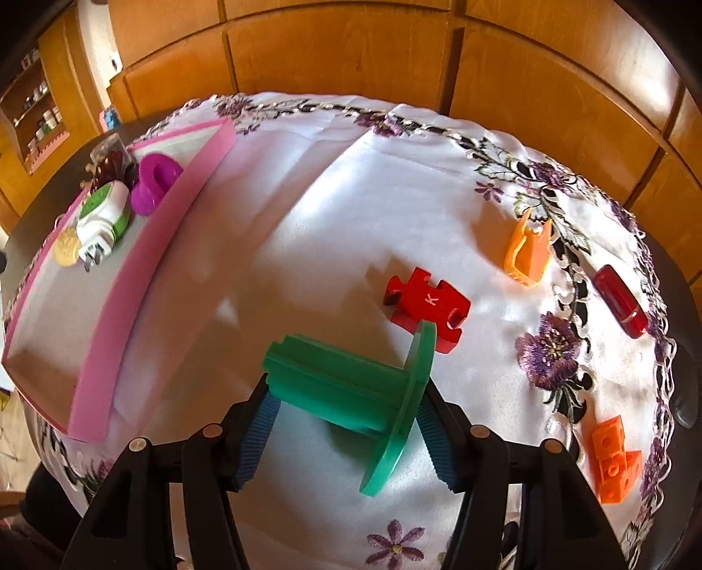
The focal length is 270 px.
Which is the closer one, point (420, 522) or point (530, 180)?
point (420, 522)

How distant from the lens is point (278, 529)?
0.297ft

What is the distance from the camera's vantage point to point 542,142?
27.6cm

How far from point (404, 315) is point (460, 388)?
0.161 ft

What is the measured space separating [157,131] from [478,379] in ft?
1.758

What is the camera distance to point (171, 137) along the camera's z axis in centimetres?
21.5

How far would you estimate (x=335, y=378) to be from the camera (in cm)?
9.8

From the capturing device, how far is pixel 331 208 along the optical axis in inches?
7.20

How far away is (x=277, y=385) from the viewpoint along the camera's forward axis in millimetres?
101

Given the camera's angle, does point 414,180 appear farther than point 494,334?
Yes

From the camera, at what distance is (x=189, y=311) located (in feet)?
0.463

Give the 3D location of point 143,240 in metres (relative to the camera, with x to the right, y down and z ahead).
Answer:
(-0.125, -0.041, 0.130)

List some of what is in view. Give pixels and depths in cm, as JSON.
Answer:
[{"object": "orange clip", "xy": [529, 252], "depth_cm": 14.8}, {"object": "white cloth", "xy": [351, 197], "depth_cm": 18.9}, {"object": "shallow pink-walled tray", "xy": [145, 259], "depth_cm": 13.5}]

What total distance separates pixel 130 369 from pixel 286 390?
0.353 ft

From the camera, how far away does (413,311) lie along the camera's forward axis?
0.133 m

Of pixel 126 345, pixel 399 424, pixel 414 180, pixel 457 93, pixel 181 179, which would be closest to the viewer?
pixel 399 424

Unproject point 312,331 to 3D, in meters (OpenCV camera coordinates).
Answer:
(-0.017, 0.013, 0.141)

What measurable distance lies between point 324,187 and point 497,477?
20.0 centimetres
